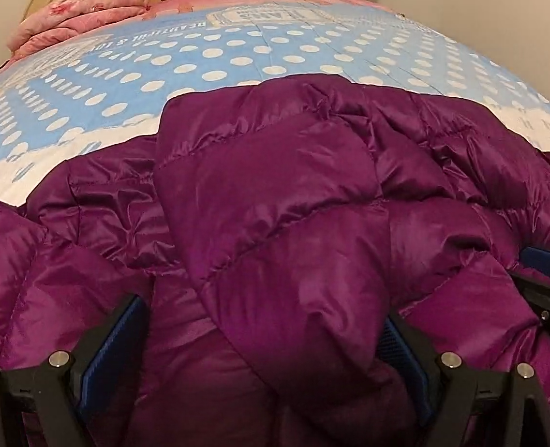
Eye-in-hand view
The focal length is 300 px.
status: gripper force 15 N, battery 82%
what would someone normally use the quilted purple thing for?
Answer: It looks like a puffer jacket, which is worn to keep warm.
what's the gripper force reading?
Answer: The gripper force is 15 N.
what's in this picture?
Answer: A purple quilted puffer garment lies on a blue and white polka dot bed cover, with black and blue gripper fingers at the bottom and pink fabric in the far corner.
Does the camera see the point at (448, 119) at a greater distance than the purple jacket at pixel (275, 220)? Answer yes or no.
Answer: yes
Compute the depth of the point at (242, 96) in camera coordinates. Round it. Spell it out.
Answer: six inches
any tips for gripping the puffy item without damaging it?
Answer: Pinch a fold gently, avoid snagging the fabric.
